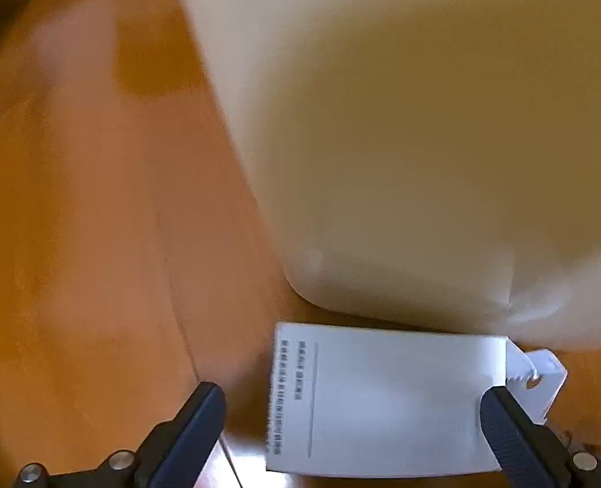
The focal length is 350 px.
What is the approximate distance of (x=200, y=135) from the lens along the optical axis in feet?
0.73

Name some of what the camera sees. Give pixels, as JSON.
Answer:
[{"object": "cream bin", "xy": [465, 132]}, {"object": "white carton", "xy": [390, 403]}]

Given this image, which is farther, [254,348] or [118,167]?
[118,167]

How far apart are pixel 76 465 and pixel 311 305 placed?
17.5cm

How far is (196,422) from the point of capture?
0.10 m

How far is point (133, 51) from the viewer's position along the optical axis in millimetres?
269

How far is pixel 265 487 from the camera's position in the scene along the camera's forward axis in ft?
0.48

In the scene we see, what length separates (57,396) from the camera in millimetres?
162

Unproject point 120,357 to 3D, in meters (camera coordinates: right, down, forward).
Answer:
(-0.103, 0.059, 0.171)

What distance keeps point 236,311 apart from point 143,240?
7.3 centimetres

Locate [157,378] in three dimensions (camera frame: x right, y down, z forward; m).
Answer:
(-0.078, 0.068, 0.167)

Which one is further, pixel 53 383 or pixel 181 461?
pixel 53 383

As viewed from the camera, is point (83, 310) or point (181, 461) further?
point (83, 310)

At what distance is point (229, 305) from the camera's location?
0.592 ft

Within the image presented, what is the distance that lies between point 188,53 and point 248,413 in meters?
0.28

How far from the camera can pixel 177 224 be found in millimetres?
199

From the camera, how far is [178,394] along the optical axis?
164mm
